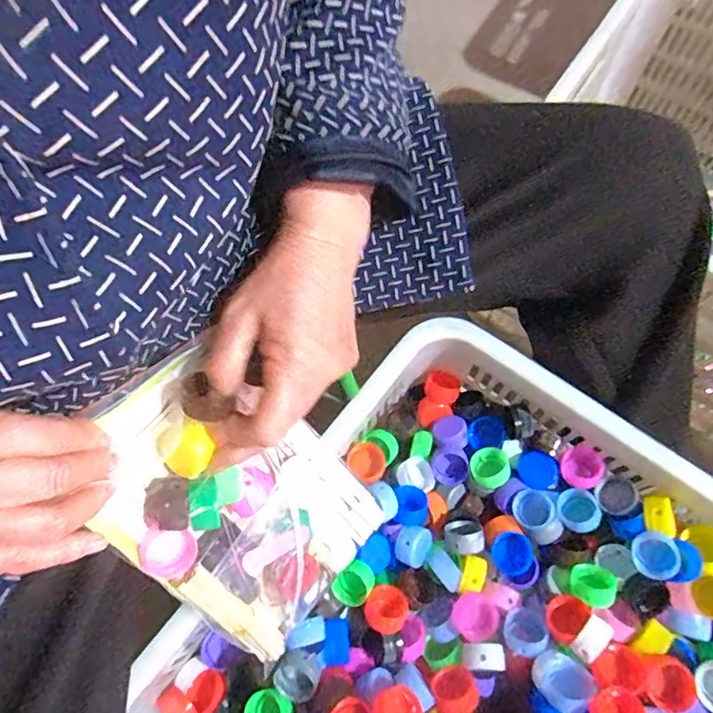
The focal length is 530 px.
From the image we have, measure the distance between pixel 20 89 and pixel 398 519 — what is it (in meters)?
0.395

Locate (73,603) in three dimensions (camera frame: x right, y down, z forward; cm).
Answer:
(-15.6, 13.6, 29.4)

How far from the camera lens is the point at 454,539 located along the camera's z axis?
1.415 feet

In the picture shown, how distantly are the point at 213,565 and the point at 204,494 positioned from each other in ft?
0.188

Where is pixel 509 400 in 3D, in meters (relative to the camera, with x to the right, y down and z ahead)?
(0.133, 0.039, 0.463)

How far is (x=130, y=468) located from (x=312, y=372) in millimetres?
137

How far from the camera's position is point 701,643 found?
1.296 feet

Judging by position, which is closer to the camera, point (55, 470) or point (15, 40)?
point (15, 40)

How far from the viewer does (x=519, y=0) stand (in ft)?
3.486

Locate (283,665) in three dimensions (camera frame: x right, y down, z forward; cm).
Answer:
(-5.5, 23.2, 40.1)

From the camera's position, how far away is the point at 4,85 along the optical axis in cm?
13.3

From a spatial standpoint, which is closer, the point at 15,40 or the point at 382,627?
the point at 15,40

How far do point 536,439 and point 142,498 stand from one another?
316 millimetres

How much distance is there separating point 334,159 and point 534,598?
36.3cm

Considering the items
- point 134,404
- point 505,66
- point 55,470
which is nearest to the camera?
point 55,470

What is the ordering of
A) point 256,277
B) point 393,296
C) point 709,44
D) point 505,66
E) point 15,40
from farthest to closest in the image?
point 505,66, point 709,44, point 393,296, point 256,277, point 15,40

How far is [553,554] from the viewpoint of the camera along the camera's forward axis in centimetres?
43.5

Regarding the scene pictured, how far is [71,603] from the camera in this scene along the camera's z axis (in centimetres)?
29.3

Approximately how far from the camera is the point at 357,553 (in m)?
0.433

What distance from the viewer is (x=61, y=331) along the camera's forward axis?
15.9 cm

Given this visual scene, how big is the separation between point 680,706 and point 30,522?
42.3 cm

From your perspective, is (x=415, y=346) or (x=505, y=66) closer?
(x=415, y=346)

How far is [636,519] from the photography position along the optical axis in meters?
0.418
